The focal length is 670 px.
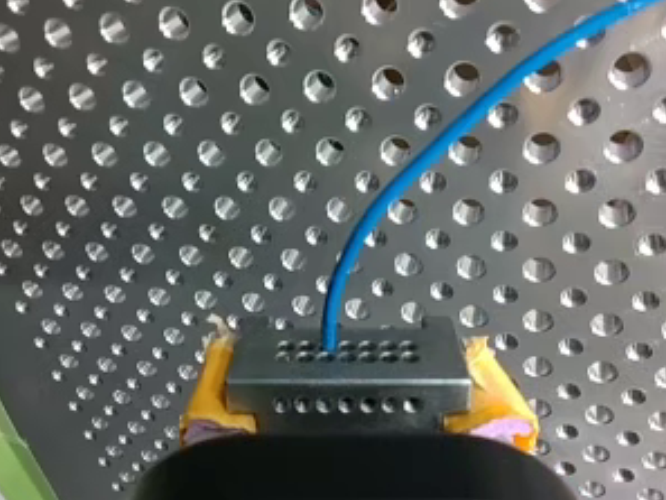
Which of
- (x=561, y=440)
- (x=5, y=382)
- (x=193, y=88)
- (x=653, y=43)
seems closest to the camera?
(x=653, y=43)

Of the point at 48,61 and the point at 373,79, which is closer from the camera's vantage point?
the point at 373,79

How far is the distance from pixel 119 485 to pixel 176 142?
0.22 m

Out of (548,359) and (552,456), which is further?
(552,456)

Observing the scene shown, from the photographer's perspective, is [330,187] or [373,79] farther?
[330,187]

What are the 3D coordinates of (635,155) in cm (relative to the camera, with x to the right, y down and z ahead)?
(7.9, -2.5, 17.8)

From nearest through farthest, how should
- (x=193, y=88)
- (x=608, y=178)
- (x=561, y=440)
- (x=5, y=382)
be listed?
(x=608, y=178) → (x=193, y=88) → (x=561, y=440) → (x=5, y=382)

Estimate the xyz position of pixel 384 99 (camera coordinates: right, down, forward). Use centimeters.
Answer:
(1.4, -4.2, 18.9)

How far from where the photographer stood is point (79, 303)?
27.8cm

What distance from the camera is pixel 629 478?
0.806 ft

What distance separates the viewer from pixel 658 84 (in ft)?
0.55

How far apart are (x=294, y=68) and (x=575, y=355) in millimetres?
127

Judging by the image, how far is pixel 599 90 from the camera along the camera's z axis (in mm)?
171

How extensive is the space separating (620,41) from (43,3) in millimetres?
161

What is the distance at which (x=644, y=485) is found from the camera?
0.24m

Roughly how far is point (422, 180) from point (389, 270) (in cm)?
3.6

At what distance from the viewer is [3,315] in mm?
297

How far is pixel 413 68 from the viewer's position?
0.595 feet

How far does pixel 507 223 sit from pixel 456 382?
0.10 meters

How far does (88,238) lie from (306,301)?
0.281 ft

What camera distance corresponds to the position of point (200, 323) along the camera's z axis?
263 mm

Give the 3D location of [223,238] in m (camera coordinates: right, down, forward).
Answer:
(-0.038, -0.004, 0.235)

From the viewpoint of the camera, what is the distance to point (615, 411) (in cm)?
22.8
